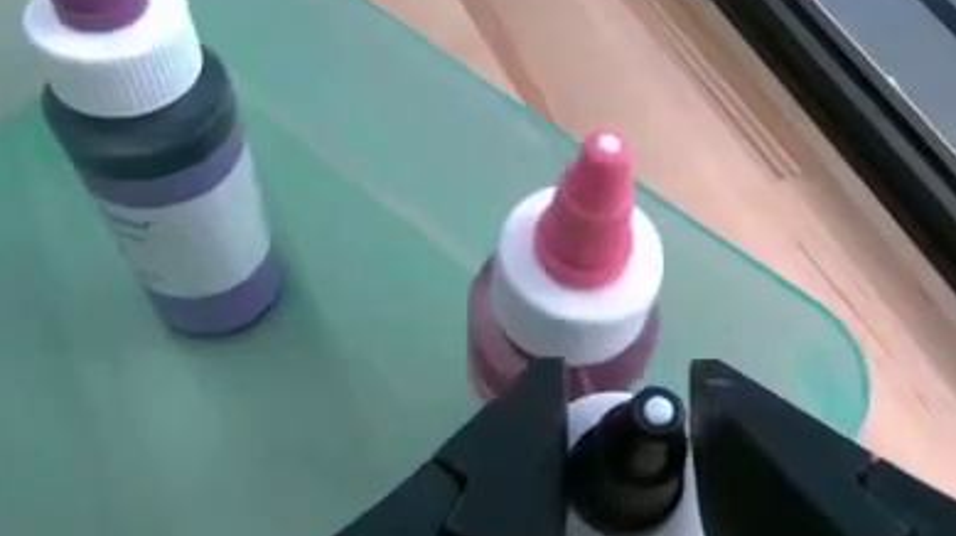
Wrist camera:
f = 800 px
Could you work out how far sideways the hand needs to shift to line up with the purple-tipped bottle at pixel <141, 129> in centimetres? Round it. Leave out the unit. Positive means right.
-9
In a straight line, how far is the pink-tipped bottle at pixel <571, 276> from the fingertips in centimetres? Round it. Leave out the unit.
2
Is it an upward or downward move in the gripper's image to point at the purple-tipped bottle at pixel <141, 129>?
up
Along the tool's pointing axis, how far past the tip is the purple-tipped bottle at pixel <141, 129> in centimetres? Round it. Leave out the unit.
5
